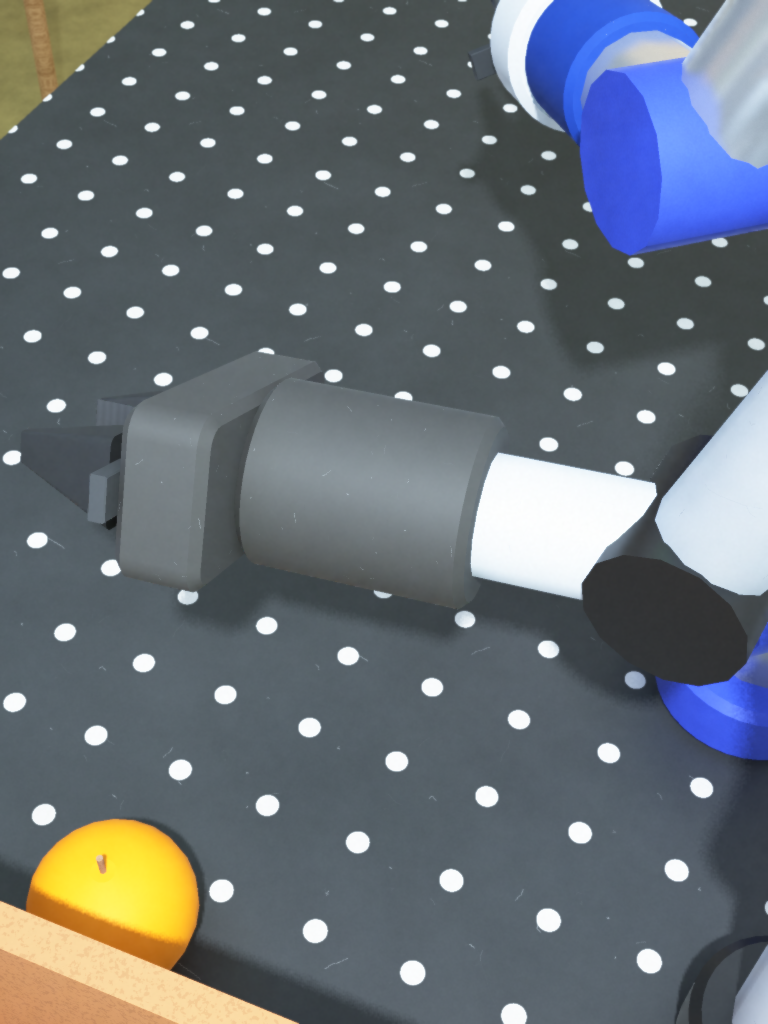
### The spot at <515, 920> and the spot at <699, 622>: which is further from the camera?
The spot at <515, 920>

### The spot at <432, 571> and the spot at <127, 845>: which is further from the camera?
The spot at <127, 845>

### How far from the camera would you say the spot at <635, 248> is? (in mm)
Approx. 470 mm

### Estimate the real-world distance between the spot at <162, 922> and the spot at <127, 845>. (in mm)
Approx. 31 mm

